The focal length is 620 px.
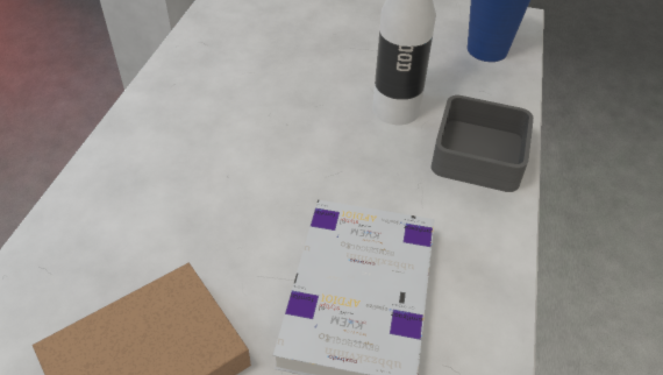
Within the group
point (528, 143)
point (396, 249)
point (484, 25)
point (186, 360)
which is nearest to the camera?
point (186, 360)

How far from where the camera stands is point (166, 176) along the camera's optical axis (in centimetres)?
68.6

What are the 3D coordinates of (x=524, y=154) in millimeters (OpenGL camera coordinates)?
(210, 36, -672)

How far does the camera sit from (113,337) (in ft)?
1.709

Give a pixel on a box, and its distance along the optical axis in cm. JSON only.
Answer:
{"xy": [141, 359], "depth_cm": 50.8}

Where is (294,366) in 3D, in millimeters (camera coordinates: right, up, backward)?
(-31, -151, -530)

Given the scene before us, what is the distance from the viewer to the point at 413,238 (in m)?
0.604

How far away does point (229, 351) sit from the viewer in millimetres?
515

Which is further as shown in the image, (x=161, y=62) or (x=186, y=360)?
(x=161, y=62)

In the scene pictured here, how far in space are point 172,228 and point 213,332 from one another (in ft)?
0.495

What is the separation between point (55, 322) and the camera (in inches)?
22.18

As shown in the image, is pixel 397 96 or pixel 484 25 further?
pixel 484 25

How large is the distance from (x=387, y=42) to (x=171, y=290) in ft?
1.130

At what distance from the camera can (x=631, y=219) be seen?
5.621 feet

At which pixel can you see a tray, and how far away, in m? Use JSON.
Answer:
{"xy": [483, 139], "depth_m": 0.734}

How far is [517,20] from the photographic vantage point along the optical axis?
79.1 cm

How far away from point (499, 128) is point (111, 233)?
1.497ft

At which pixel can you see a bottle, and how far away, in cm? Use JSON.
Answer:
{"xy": [406, 33], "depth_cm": 65.4}

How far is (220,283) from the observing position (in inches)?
23.40

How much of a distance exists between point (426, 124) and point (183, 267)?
13.64 inches

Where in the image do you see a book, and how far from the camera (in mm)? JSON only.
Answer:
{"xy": [358, 299], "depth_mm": 557}
